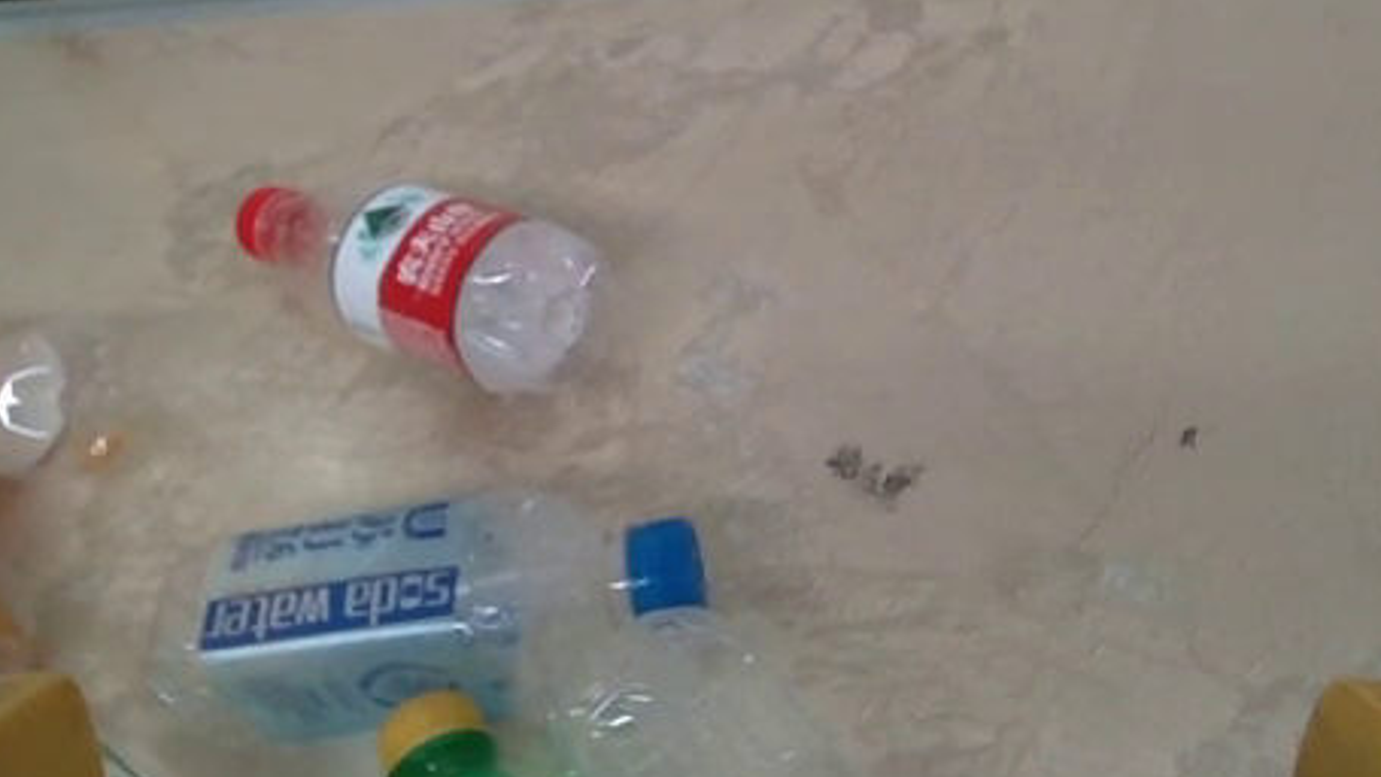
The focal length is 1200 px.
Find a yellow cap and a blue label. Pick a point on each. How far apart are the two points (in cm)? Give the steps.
Yellow cap: pixel (444, 711), depth ≈ 33.3 cm
Blue label: pixel (377, 599), depth ≈ 33.5 cm
Offset in the image plane ≈ 3.6 cm
Depth offset = 33.5 - 33.3 = 0.2 cm
Total distance = √(offset in the image plane² + depth offset²) = √(3.6² + 0.2²) = 3.6 cm
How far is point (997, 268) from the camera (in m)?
0.435
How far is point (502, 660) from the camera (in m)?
0.336
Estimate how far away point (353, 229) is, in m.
0.429
